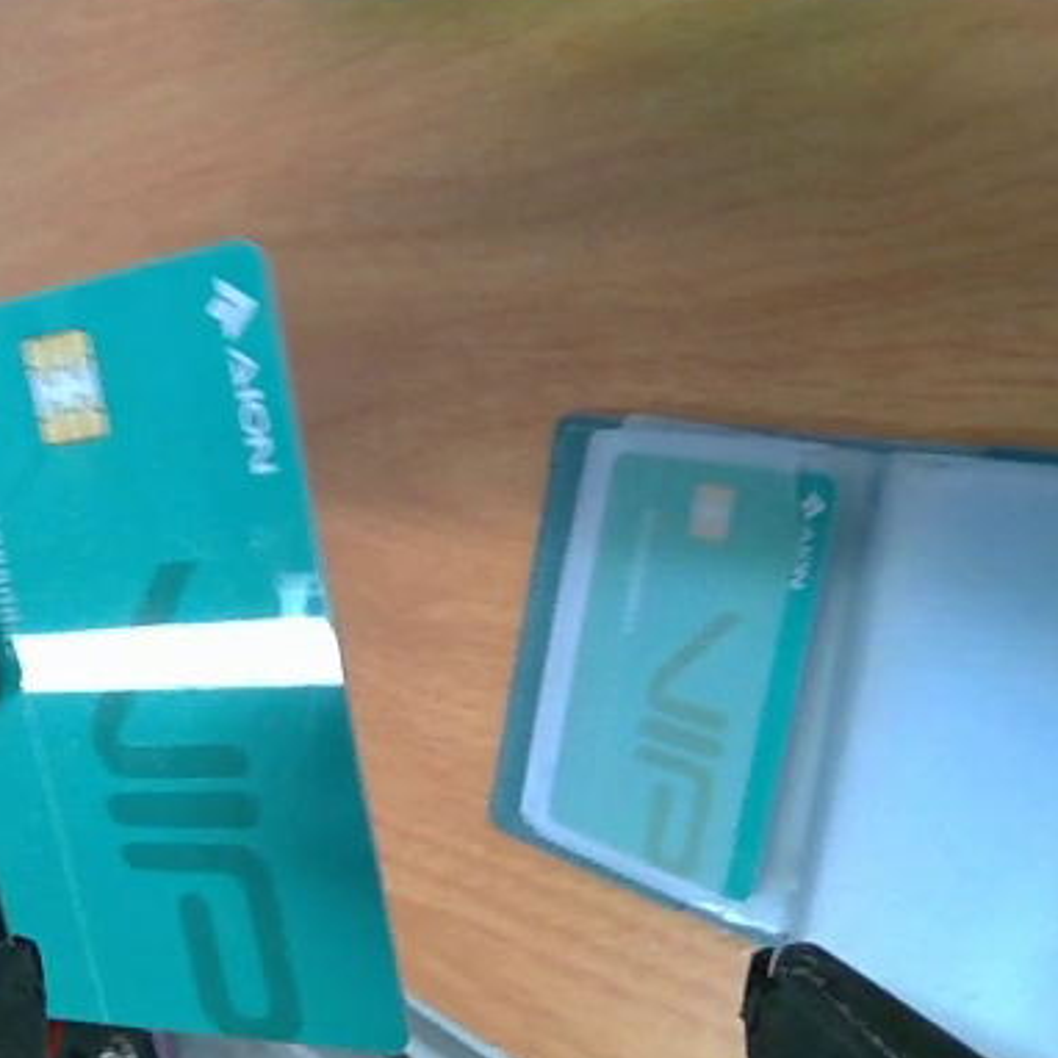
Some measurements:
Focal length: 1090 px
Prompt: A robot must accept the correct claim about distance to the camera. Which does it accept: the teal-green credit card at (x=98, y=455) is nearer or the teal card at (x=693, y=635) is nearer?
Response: the teal-green credit card is nearer

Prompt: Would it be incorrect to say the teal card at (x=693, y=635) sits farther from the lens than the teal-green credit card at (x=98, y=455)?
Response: no

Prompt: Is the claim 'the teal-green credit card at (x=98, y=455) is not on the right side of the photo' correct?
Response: yes

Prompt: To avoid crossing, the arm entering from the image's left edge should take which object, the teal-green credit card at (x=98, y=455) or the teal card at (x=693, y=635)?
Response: the teal-green credit card

